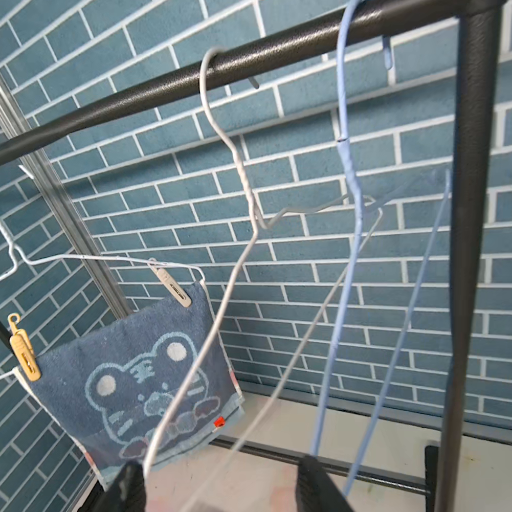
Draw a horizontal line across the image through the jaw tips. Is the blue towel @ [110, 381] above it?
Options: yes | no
yes
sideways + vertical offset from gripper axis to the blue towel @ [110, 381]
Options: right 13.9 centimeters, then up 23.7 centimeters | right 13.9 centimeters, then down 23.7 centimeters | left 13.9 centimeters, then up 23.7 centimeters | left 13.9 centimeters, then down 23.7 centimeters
left 13.9 centimeters, then down 23.7 centimeters
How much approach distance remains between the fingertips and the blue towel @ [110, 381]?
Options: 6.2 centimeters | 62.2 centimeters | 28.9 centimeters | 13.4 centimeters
28.9 centimeters
